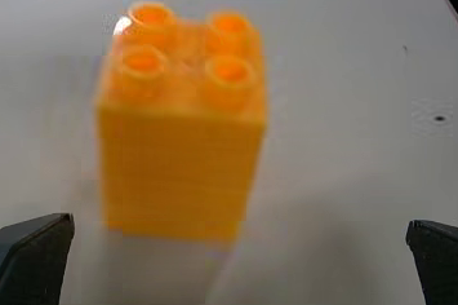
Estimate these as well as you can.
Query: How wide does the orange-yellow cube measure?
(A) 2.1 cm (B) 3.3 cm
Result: B
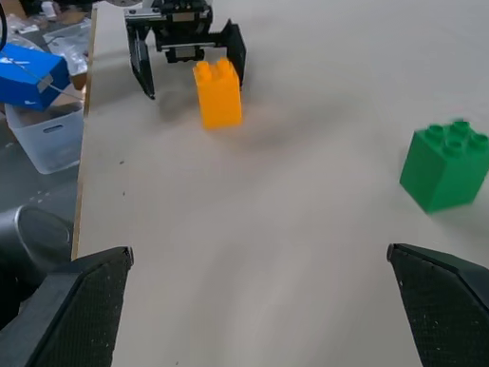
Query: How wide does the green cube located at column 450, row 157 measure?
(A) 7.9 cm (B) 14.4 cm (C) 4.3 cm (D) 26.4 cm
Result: C
